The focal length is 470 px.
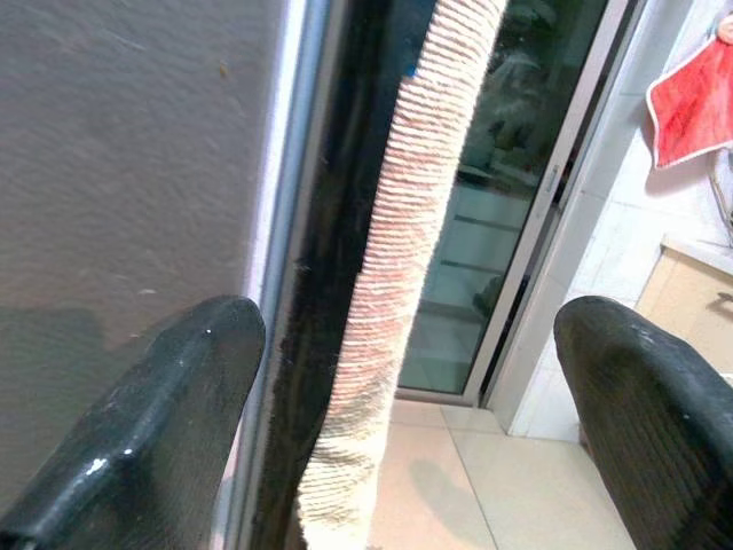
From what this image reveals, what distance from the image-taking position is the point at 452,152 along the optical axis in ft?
0.30

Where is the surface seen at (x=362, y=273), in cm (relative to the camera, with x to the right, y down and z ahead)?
(-0.1, 0.0, 9.5)

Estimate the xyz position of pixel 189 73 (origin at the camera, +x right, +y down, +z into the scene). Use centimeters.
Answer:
(-3.2, -3.5, 8.2)

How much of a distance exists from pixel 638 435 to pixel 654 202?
126.0 cm

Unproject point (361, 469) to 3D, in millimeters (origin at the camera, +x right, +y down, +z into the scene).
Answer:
(-2, 51, 122)

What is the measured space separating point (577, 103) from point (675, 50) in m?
0.22

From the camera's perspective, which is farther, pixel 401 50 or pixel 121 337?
pixel 121 337

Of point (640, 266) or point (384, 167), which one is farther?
point (640, 266)

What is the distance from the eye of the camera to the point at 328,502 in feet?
0.41

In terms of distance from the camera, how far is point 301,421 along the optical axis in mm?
117

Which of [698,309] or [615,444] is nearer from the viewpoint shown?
[615,444]

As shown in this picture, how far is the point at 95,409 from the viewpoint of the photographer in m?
0.06

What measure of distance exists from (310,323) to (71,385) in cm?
5.5

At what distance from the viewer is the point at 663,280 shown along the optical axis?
1.19 metres

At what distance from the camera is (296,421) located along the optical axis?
0.12 m

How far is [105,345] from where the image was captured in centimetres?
9.9

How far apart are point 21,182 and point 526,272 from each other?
51.89 inches

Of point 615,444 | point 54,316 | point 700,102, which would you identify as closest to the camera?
point 615,444

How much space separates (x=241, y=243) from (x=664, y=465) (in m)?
0.08

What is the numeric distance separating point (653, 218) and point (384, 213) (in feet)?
4.16

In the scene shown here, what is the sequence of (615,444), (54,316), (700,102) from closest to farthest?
1. (615,444)
2. (54,316)
3. (700,102)

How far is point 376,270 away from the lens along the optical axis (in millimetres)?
96

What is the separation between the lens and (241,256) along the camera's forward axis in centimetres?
10.1
